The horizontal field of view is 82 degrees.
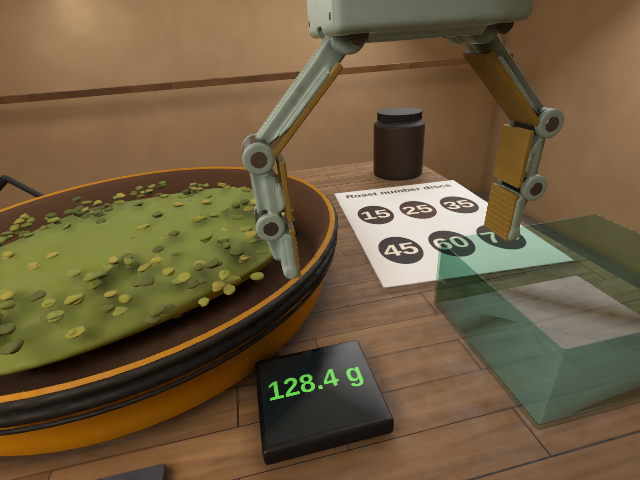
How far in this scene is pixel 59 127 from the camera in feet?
8.454

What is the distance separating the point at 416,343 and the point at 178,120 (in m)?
2.558

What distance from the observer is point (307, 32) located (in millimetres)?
2645

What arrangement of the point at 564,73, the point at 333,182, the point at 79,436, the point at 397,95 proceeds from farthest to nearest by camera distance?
the point at 397,95 > the point at 564,73 > the point at 333,182 > the point at 79,436

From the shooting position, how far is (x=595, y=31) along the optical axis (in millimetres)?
2241

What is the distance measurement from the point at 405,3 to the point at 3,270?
1.029m

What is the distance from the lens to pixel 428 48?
2.874 metres

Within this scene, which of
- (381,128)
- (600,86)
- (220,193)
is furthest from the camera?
(600,86)

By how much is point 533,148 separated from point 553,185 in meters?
2.947

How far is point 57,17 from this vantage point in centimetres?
230.8

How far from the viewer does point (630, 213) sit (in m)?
2.206

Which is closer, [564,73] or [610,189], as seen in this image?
[610,189]

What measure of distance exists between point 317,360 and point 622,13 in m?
2.667

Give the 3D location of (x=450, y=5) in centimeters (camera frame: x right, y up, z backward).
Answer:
(7.0, 12.6, -19.6)

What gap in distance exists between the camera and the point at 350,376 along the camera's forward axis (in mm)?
688

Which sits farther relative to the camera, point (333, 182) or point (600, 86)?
point (600, 86)

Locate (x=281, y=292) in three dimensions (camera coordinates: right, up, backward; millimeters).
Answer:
(-72, -98, -683)

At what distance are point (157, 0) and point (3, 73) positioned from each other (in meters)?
1.109

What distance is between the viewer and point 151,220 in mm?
1030

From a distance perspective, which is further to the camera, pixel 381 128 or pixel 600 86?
pixel 600 86

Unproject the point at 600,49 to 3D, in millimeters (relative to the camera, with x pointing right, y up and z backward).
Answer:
(1713, 1163, -2228)

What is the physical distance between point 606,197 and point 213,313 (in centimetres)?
258.4

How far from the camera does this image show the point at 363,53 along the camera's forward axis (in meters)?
2.788
